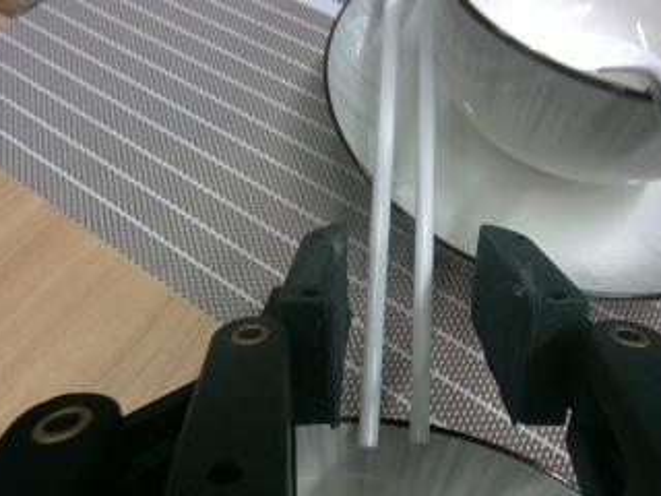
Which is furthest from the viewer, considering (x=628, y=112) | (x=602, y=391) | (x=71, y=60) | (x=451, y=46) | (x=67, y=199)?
(x=71, y=60)

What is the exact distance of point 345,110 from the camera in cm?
15.8

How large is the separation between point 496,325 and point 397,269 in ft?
0.233

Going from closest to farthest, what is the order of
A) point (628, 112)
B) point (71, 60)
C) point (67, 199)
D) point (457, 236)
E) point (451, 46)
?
point (628, 112)
point (451, 46)
point (457, 236)
point (67, 199)
point (71, 60)

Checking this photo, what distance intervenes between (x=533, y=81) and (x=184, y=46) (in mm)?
173

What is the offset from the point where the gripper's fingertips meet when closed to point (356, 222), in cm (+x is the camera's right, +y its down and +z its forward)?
(-1.0, -1.7, 5.7)

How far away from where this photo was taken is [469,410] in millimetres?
135

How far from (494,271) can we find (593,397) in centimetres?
3.1

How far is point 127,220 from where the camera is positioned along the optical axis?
0.175m

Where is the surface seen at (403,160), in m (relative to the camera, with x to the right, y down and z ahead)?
(0.027, -0.032, 0.162)

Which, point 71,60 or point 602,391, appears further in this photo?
point 71,60

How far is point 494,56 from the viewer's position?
111 millimetres

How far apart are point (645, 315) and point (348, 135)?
4.69 inches

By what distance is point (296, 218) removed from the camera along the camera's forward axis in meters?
0.171

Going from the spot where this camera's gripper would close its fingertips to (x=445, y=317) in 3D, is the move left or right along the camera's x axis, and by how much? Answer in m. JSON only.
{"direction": "right", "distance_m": 0.019}

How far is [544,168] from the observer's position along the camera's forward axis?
13.4 centimetres

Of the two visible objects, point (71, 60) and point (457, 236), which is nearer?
point (457, 236)

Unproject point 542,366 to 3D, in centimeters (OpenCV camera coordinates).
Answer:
(3.6, 2.0, 7.3)

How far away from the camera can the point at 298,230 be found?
168 millimetres

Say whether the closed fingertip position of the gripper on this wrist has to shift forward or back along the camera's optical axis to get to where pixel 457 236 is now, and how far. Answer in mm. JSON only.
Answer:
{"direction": "forward", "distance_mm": 36}

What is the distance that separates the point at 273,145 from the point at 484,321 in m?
0.123

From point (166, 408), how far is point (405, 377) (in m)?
0.088

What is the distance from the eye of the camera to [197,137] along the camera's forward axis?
0.192 metres

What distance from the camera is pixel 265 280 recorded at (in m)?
0.160

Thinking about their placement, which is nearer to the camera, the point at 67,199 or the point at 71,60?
the point at 67,199

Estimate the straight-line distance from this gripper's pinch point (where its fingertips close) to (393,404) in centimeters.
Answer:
4.8

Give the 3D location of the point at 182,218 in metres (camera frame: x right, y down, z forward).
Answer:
(-0.055, -0.011, 0.174)
